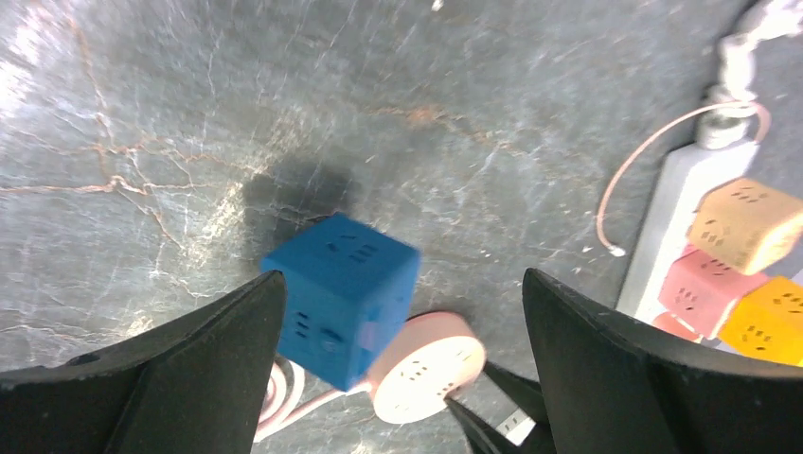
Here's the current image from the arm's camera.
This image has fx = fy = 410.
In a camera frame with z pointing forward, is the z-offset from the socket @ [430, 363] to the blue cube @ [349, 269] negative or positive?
negative
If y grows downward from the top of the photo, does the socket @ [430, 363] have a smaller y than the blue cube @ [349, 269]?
no
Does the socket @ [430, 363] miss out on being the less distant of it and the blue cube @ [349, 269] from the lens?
yes
